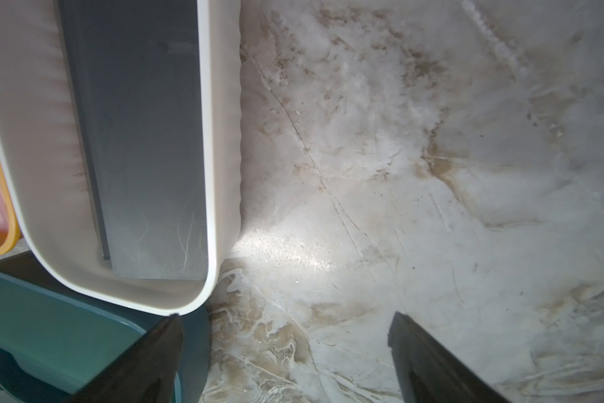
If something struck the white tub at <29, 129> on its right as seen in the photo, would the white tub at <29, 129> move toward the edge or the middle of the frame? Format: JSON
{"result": "the edge"}
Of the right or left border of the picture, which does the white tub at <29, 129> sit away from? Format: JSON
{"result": "right"}
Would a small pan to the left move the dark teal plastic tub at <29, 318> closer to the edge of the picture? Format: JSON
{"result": "no"}
